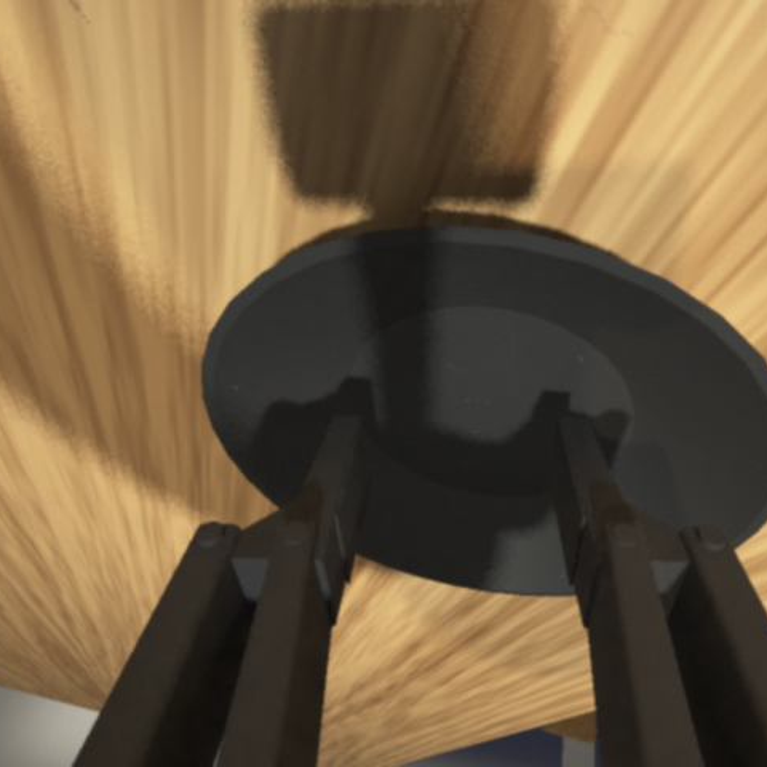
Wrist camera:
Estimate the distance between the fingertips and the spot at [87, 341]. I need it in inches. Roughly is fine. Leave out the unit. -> 5
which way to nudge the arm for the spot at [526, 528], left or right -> right
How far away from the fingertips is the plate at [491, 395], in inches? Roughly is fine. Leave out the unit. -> 1
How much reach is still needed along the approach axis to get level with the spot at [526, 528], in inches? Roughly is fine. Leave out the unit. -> 1
